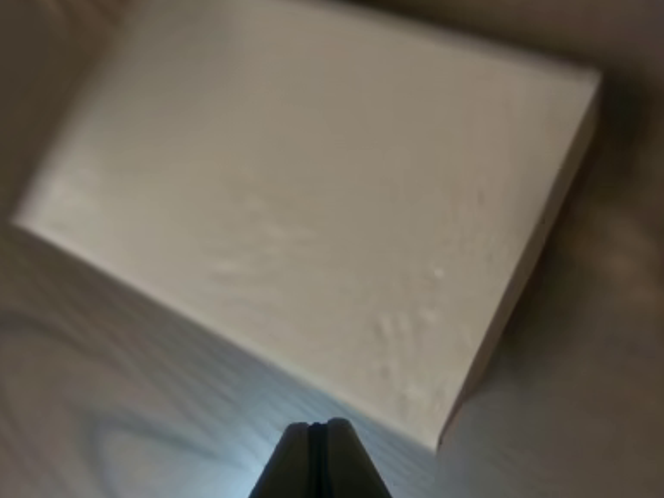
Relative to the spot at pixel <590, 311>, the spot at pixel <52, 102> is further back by 11.9 cm.
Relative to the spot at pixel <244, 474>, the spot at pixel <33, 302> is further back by 6.0 cm.
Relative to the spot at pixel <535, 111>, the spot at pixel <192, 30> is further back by 4.6 cm.
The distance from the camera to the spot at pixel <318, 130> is 21.1 cm.
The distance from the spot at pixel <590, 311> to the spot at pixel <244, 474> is 19.9 cm.
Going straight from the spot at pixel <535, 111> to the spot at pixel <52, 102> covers 33.5 cm.
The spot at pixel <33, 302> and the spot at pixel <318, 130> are 25.7 cm apart.
